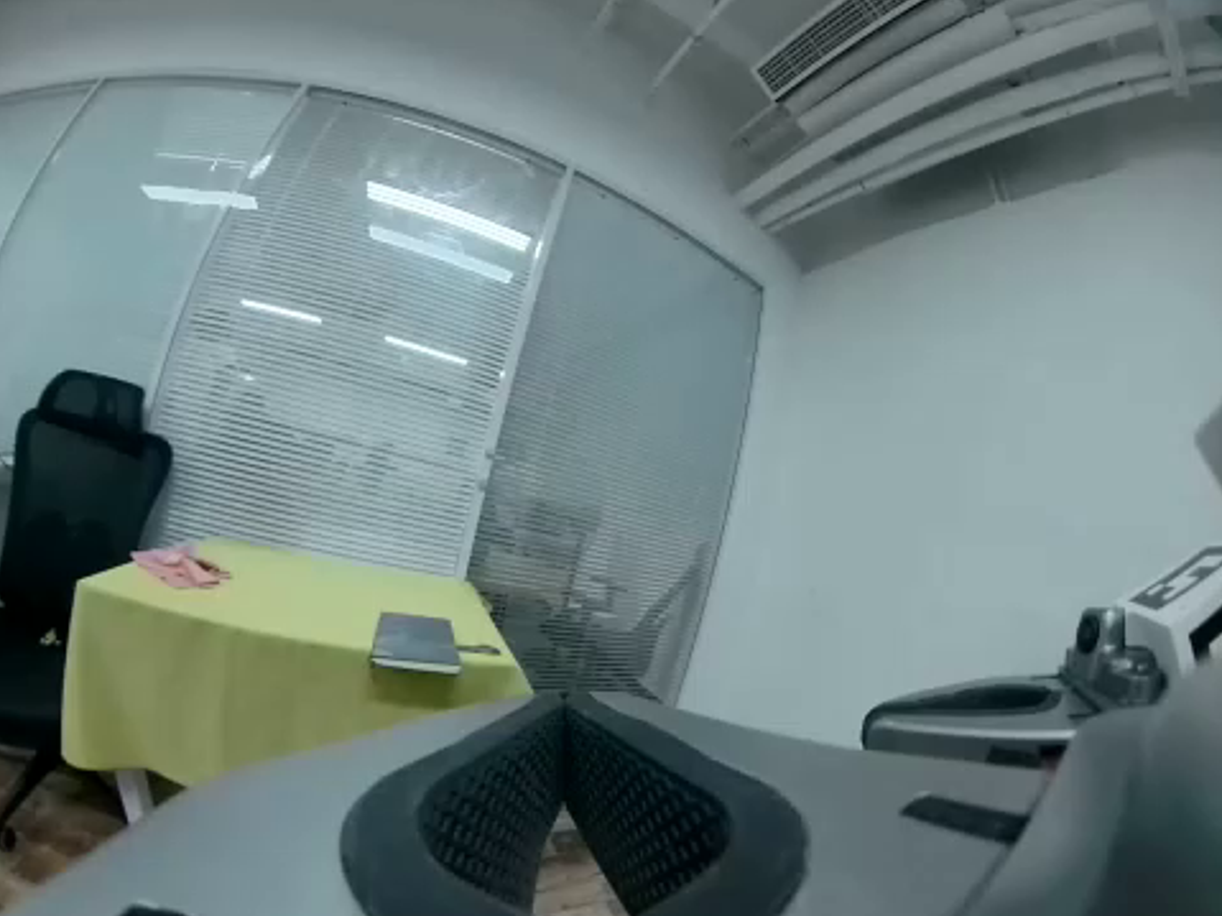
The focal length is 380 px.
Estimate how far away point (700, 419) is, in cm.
155.1
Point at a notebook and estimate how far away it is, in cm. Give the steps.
Pixel: (417, 644)
Edge pixels: (375, 638), (454, 647)
Apparent span = √((454 - 375)² + (647 - 638)²) = 80 px
Real span ≈ 13.3 cm
Depth = focal length · real span / apparent span = 380 · 13.3 / 80 = 63.2 cm
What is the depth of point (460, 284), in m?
1.140
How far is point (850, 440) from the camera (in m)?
1.415
